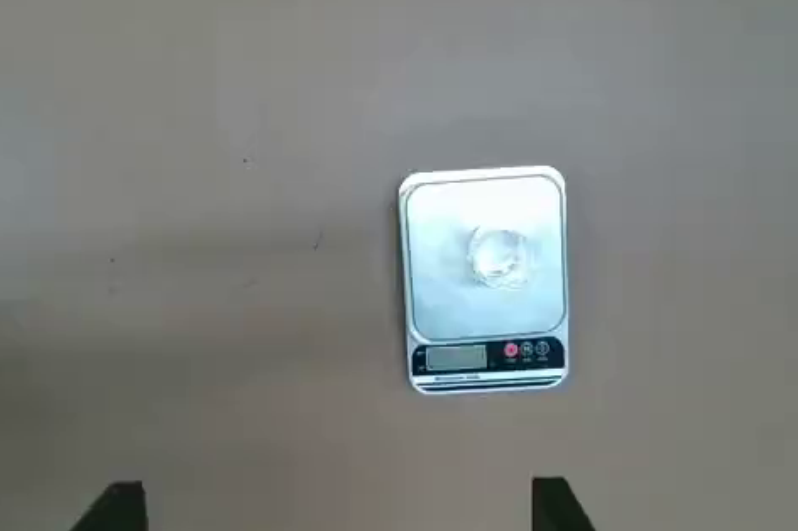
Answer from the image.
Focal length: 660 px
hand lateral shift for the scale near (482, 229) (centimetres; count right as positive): 9.5
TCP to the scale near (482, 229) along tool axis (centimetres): 41.8
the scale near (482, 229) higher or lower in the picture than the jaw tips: higher
